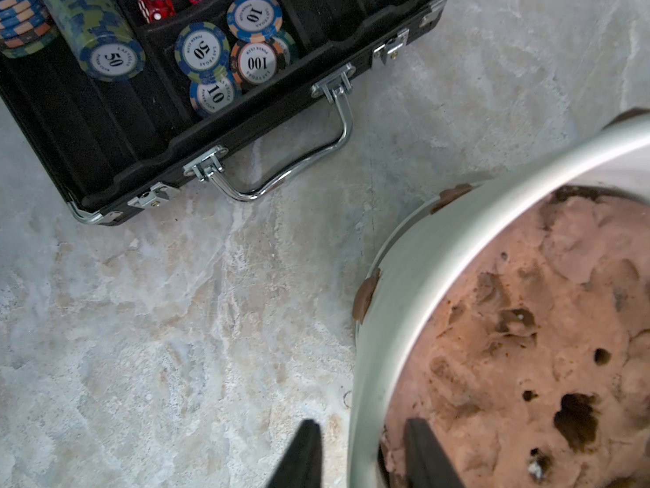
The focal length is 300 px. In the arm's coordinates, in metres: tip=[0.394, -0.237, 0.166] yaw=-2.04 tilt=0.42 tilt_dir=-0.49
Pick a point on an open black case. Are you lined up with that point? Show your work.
Open black case: at (83, 133)
Spot straight below the gripper: (364, 431)
Gap right in the image ≈ -0.205 m
Gap up in the image ≈ 0.135 m
Image right, in the arm's axes = (cos(yaw), sin(yaw)) = (cos(-2.04), sin(-2.04)) = (-0.452, -0.892)
Image up, in the arm's axes = (-sin(yaw), cos(yaw)) = (0.892, -0.452)
Move = gap right × image right + gap up × image up = -0.205 × (-0.452, -0.892) + 0.135 × (0.892, -0.452) = (0.213, 0.122) m
New position = tip + move = (0.394, -0.237) + (0.213, 0.122) = (0.607, -0.115) m
Distance to move = √(0.213² + 0.122²) = 0.245 m
Lined up (within 0.02 m)? 0.245 ≥ 0.02, so no
